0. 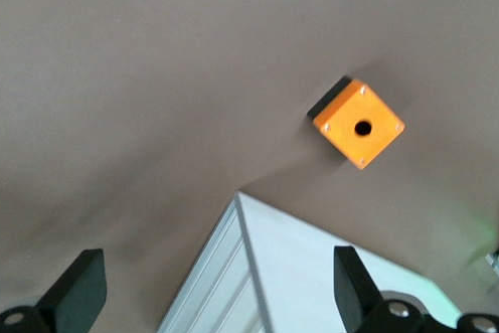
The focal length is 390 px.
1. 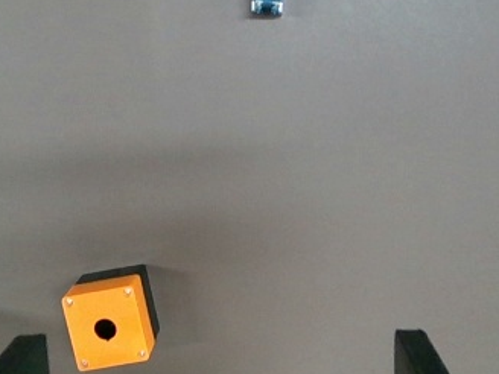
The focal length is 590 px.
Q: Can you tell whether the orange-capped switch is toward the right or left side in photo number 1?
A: left
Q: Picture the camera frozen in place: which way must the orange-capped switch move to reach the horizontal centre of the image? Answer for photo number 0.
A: left
